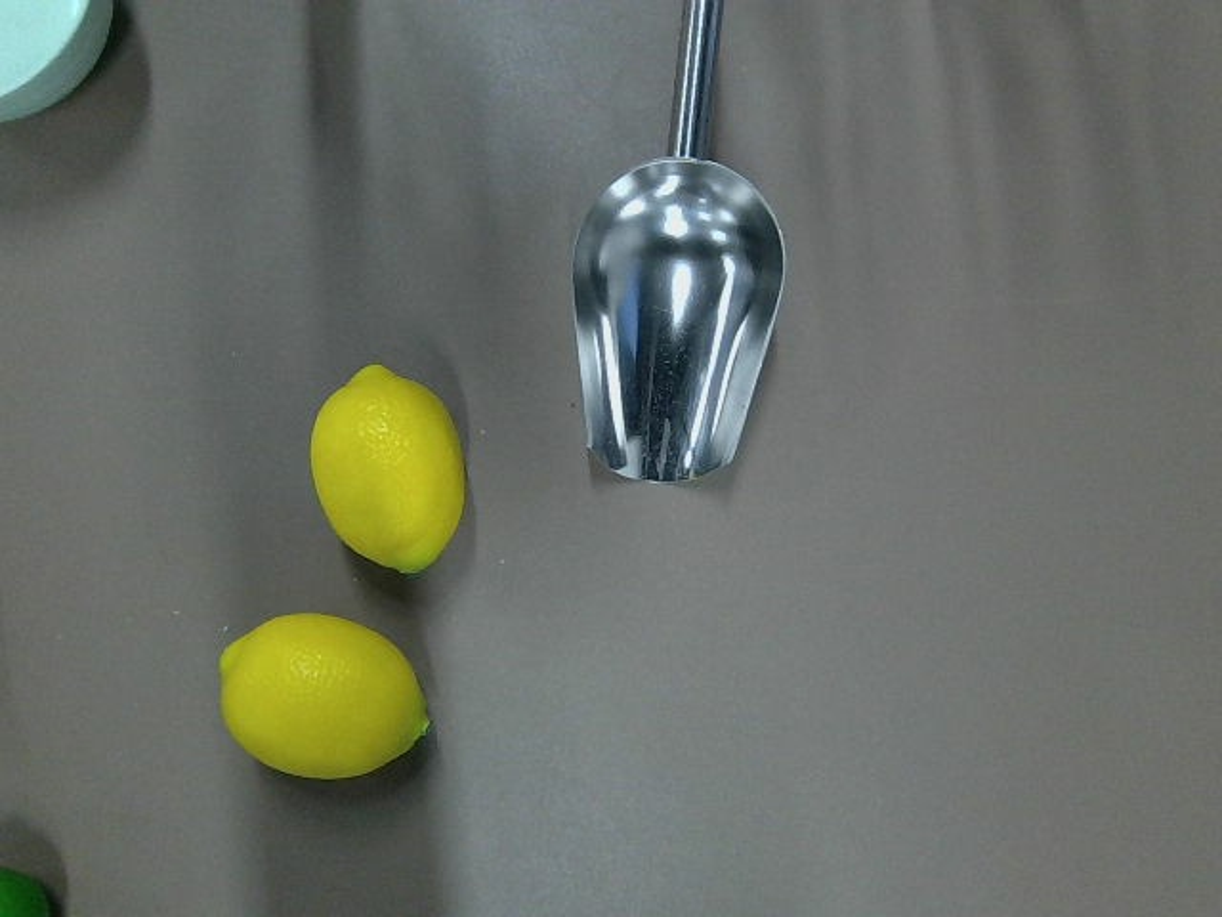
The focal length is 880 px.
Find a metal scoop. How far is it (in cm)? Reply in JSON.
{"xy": [680, 253], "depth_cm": 40.0}
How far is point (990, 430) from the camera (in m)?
0.440
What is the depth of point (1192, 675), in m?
0.438
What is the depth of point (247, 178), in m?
0.431
